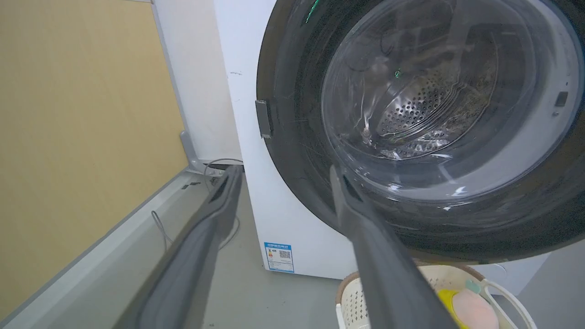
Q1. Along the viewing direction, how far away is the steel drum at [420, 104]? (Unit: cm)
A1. 37.5 centimeters.

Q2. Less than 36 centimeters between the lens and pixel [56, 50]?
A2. Nope.

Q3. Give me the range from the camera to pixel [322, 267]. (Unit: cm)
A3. 55.6 centimeters.

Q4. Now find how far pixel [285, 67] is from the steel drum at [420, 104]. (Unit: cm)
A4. 23.9 centimeters.

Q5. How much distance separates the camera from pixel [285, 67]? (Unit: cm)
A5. 31.7 centimeters.

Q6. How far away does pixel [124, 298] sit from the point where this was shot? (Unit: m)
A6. 0.605 meters.

